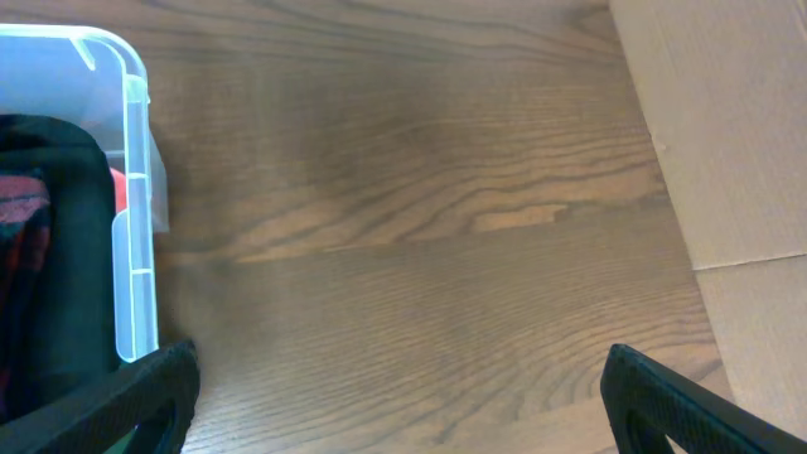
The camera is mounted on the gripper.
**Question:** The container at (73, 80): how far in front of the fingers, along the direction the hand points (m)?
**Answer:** 0.181 m

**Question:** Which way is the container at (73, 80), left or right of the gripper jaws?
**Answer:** left

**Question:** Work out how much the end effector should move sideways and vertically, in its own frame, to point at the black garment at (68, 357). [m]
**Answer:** left 0.174 m; down 0.080 m

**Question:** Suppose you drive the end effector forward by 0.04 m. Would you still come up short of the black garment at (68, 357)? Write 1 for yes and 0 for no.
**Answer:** 1

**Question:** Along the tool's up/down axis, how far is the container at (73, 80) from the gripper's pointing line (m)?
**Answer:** up 0.050 m

